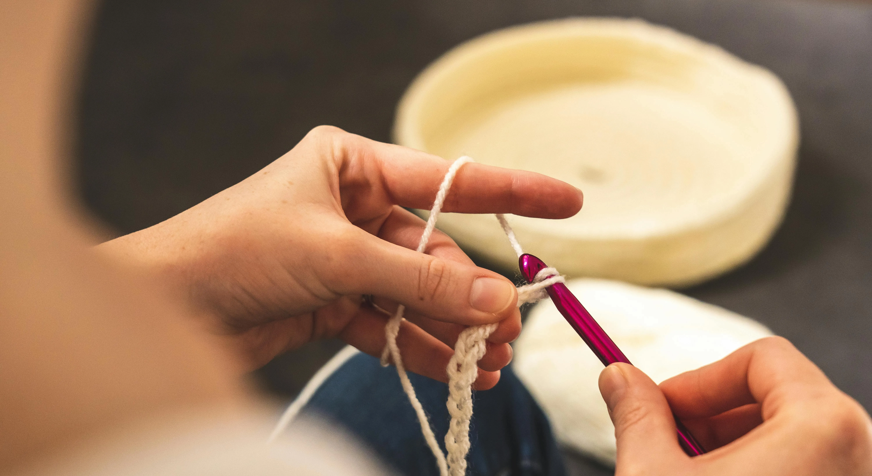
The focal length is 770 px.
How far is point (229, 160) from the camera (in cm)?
62.4
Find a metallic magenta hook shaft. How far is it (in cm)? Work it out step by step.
Pixel: (593, 334)
Edge pixels: (521, 255), (699, 452)
Apparent size = √((699 - 521)² + (452 - 255)²) = 266 px
True size ≈ 8.8 cm
Depth = focal length × true size / apparent size = 770 × 8.8 / 266 = 25.5 cm
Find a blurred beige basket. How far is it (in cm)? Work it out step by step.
Pixel: (614, 144)
Edge pixels: (404, 95), (788, 189)
Apparent size = √((788 - 404)² + (189 - 95)²) = 395 px
True size ≈ 30.7 cm
Depth = focal length × true size / apparent size = 770 × 30.7 / 395 = 59.8 cm
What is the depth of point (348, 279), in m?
0.245
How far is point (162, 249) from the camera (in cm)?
24.5
